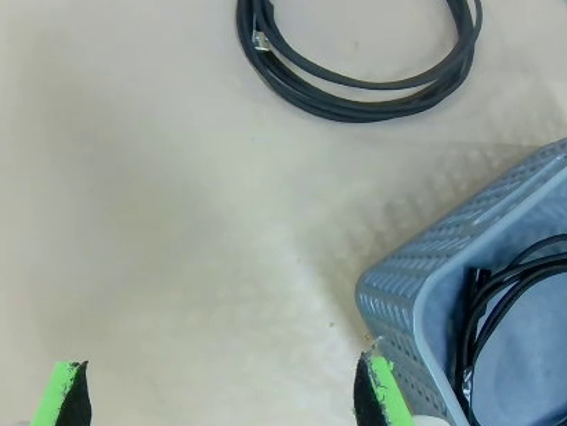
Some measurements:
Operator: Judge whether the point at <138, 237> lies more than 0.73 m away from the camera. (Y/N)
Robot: N
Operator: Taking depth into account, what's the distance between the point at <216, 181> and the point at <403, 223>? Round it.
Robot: 0.13 m
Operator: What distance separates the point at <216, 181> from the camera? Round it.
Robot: 0.31 m
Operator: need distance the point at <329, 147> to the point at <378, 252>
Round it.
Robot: 0.08 m
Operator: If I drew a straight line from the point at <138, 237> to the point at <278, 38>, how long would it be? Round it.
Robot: 0.15 m
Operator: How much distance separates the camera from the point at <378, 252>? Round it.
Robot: 0.32 m
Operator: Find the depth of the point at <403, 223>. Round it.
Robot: 0.33 m
